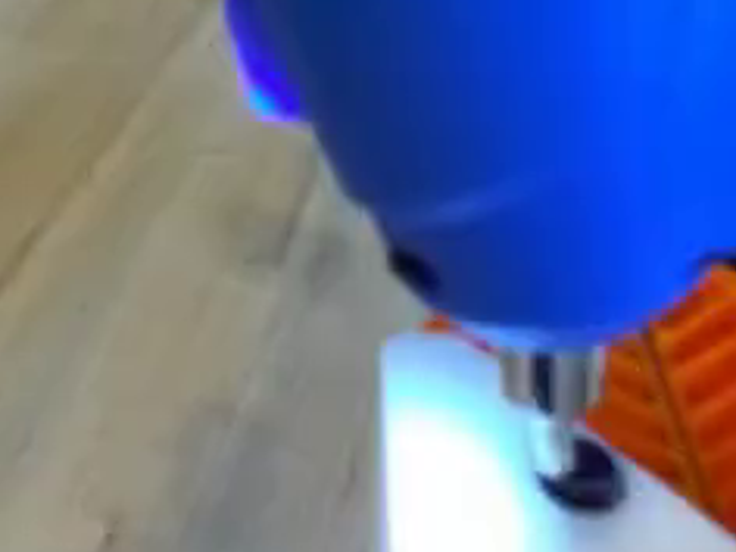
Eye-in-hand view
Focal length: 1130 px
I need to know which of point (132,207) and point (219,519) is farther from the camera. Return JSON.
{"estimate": "point (132,207)"}
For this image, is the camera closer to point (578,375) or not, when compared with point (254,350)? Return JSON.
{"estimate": true}
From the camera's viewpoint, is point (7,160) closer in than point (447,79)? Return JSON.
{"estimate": false}
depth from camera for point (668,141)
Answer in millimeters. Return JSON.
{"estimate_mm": 87}
